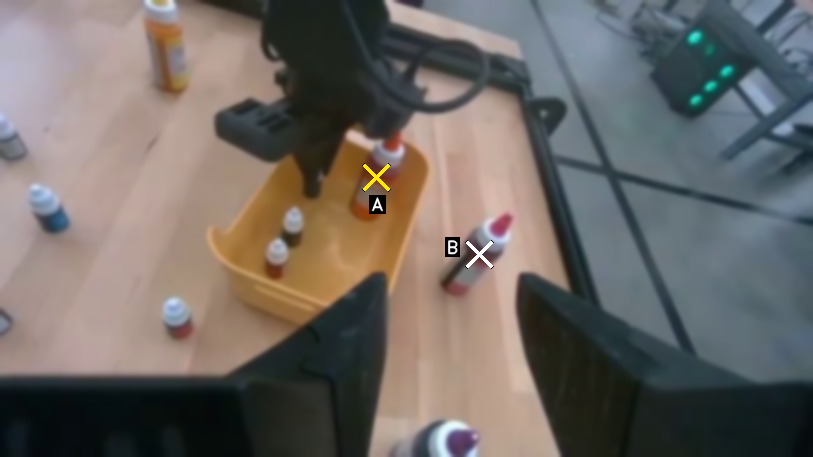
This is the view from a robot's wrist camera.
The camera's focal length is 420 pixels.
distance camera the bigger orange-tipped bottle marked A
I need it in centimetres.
~39.8 centimeters
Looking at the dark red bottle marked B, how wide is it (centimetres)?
~3.3 centimeters
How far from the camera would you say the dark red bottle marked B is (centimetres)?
~38.0 centimeters
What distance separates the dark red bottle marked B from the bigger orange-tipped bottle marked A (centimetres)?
~12.2 centimeters
